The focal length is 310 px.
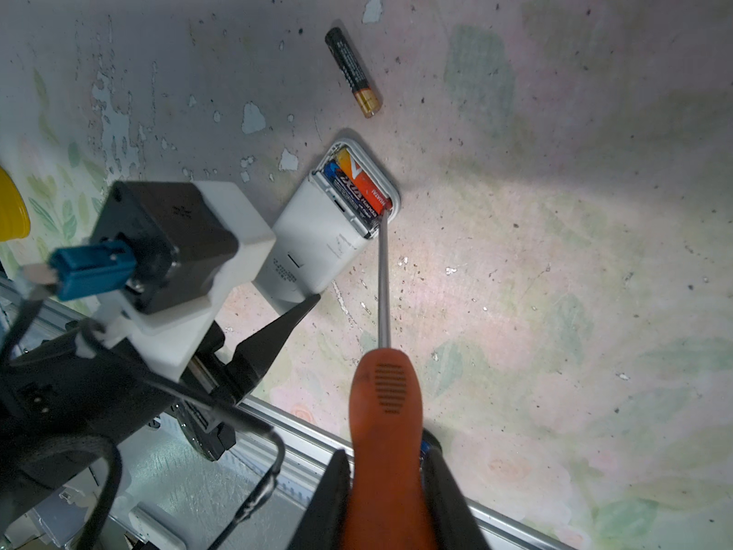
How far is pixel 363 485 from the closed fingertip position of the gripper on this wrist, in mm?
25

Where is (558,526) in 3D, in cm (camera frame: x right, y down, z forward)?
(14.7, 18.0, 22.2)

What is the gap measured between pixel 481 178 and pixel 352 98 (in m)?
0.087

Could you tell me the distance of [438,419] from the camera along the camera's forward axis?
236 millimetres

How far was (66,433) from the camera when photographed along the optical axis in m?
0.128

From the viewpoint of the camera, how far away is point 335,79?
0.187 meters

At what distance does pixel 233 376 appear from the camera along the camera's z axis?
0.177 m

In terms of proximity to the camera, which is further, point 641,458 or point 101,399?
point 641,458

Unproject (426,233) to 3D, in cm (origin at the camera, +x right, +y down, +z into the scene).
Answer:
(3.9, -2.4, 19.3)

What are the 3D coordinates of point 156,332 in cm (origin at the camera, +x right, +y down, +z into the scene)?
(-7.2, 1.9, 11.1)

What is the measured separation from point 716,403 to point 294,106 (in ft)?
0.951

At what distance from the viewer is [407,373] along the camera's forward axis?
86mm

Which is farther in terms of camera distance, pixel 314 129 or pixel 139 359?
pixel 314 129

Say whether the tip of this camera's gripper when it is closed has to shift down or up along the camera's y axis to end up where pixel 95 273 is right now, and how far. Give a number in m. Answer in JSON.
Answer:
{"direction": "up", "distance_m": 0.054}

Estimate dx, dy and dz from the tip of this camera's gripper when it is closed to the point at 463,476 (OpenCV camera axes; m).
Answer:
(0.076, 0.101, 0.152)

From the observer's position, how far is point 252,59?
205 millimetres

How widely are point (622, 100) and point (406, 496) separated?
0.567 feet

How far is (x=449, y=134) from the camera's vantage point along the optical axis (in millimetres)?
169

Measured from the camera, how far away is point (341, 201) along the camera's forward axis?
0.192m

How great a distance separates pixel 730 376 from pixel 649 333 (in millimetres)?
42

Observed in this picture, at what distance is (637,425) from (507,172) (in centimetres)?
16.2

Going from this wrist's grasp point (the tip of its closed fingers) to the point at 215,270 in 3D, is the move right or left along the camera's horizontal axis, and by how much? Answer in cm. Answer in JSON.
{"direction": "left", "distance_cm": 5.9}

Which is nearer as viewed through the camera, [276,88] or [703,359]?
[703,359]

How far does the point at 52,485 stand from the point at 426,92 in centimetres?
23.7

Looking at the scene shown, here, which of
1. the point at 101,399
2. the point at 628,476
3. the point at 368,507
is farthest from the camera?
the point at 628,476

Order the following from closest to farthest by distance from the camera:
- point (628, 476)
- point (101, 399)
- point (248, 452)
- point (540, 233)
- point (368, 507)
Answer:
point (368, 507), point (101, 399), point (540, 233), point (628, 476), point (248, 452)

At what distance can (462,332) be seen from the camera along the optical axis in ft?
0.668
